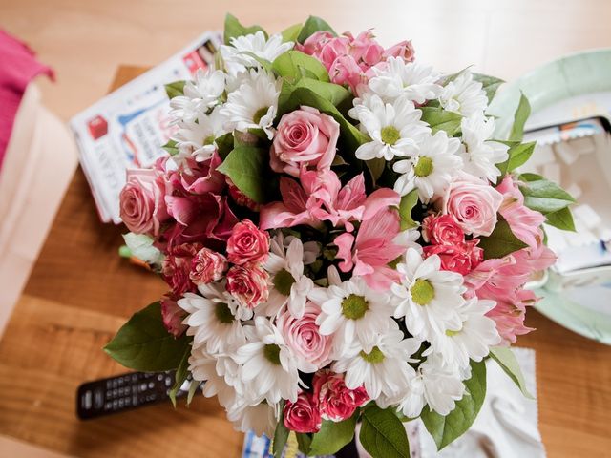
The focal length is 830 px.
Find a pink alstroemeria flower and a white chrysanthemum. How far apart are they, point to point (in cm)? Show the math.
Pink alstroemeria flower: at (372, 249), depth: about 60.8 cm
White chrysanthemum: at (428, 296), depth: about 60.1 cm
Gap in the image plane: about 5.2 cm
Depth gap = 60.8 - 60.1 = 0.7 cm
Distance = sqrt(gap in the image plane^2 + depth gap^2) = sqrt(5.2^2 + 0.7^2) = 5.2 cm
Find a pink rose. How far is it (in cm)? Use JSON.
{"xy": [305, 339], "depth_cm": 60.4}
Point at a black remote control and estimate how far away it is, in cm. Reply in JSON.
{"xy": [124, 393], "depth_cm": 97.4}
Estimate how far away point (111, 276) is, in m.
1.08
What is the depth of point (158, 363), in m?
0.72
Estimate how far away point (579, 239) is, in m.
0.90
